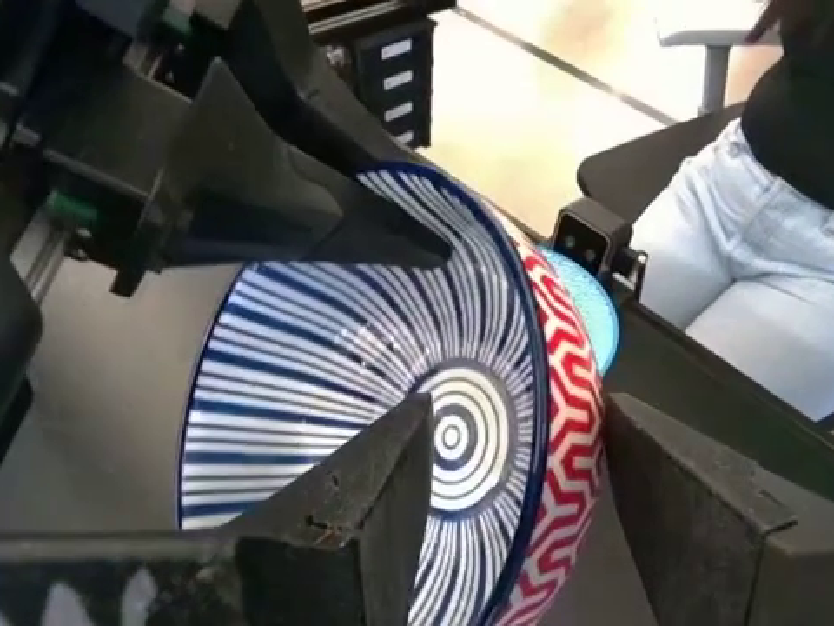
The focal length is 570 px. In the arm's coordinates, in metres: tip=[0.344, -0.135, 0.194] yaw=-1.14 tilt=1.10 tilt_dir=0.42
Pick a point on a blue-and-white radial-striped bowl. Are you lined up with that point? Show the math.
Blue-and-white radial-striped bowl: pixel (337, 338)
Spot straight below the gripper: (520, 417)
Error right in the picture ≈ -0.049 m
Error up in the picture ≈ 0.050 m
Picture right, in the arm's axes = (cos(yaw), sin(yaw)) = (cos(-1.14), sin(-1.14)) = (0.418, -0.909)
Picture up, in the arm's axes = (-sin(yaw), cos(yaw)) = (0.909, 0.418)
Move = error right × picture right + error up × picture up = -0.049 × (0.418, -0.909) + 0.050 × (0.909, 0.418) = (0.025, 0.065) m
Target = tip + move = (0.344, -0.135) + (0.025, 0.065) = (0.369, -0.070) m
Distance to move = √(0.025² + 0.065²) = 0.070 m
Lined up (within 0.02 m)? 0.070 ≥ 0.02, so no
